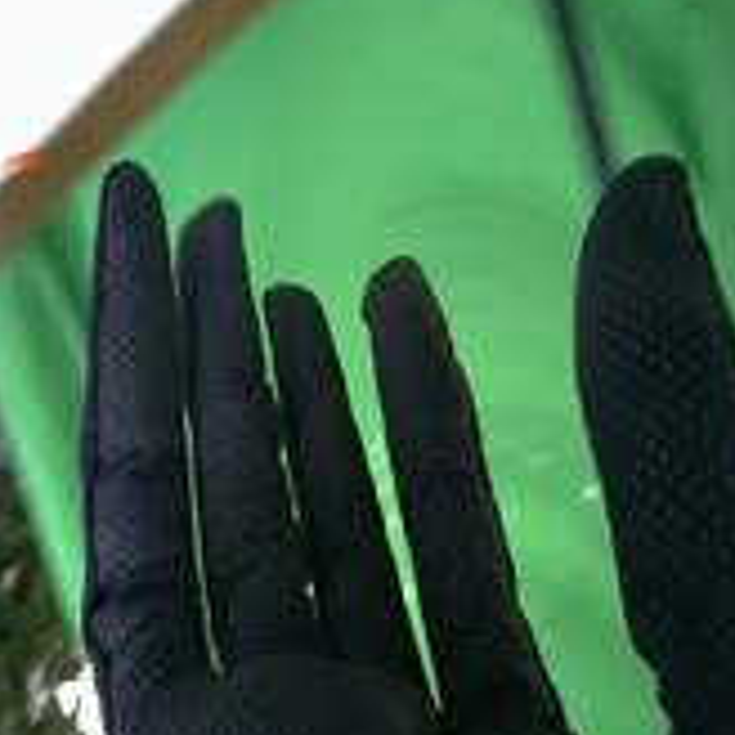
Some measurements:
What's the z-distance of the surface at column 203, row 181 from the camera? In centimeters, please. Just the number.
116.3
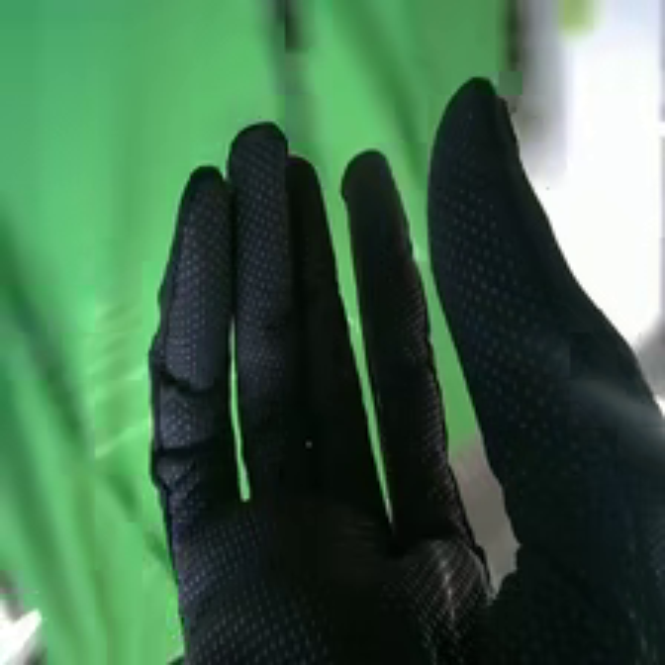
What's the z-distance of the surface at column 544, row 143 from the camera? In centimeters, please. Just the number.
261.6
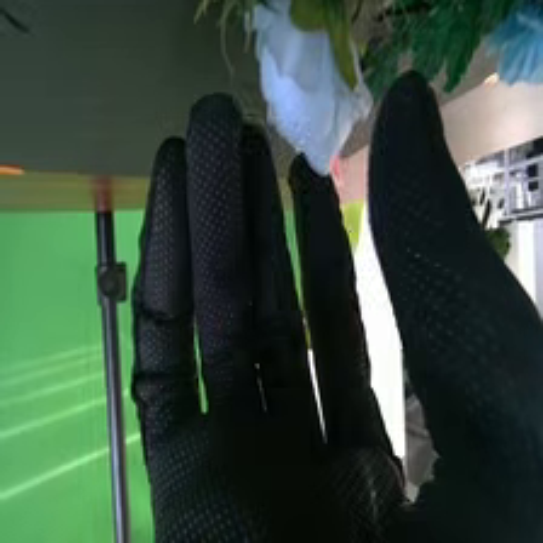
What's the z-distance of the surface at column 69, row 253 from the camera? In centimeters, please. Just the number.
97.3
